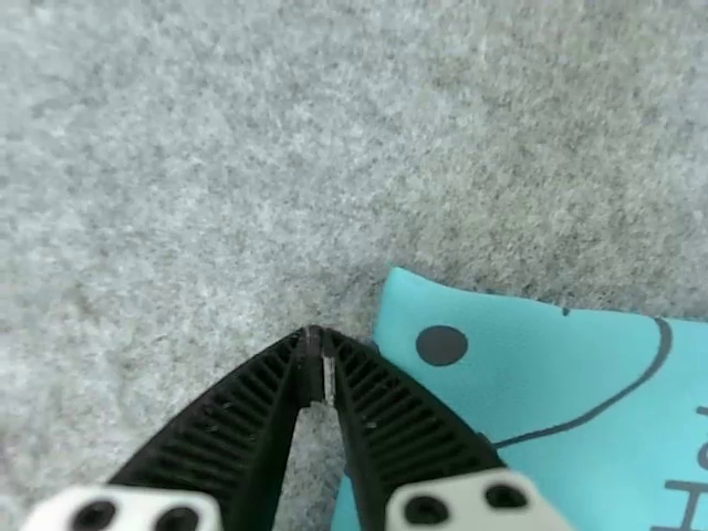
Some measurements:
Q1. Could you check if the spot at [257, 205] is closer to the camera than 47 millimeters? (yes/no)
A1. No

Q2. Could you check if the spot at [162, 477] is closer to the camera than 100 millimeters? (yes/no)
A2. Yes

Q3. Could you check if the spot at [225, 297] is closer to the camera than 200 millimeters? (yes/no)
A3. Yes

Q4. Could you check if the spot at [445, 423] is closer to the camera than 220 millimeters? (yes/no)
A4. Yes

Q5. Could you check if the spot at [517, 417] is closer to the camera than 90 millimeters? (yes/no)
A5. No

